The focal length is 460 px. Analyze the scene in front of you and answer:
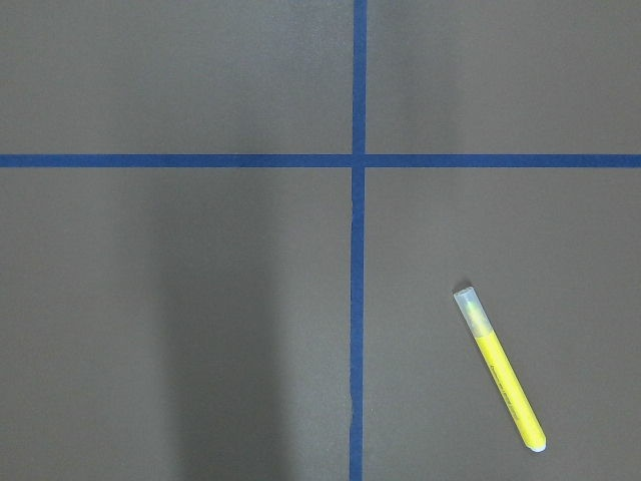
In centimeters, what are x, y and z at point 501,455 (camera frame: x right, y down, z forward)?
(14.2, 17.0, 36.2)

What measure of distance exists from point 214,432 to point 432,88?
0.317m

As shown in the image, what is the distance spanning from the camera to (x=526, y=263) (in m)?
0.355

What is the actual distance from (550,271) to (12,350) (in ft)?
1.401

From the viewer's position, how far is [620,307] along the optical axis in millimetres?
355

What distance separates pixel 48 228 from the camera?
1.188 feet

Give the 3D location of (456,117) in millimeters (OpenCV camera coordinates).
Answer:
(103, -92, 352)

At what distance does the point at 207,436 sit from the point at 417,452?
166 mm

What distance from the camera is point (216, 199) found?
35.9 cm

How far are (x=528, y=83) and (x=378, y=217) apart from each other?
0.152 m

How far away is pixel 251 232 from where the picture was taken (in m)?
0.359

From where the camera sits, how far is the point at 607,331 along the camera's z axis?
356 mm

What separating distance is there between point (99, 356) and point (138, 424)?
0.205 feet

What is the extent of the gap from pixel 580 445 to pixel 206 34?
43.1 cm

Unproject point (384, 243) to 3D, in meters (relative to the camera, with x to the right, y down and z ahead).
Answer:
(0.049, 0.003, 0.357)

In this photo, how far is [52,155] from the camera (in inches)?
14.14

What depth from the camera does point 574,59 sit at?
1.142ft

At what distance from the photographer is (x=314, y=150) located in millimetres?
355
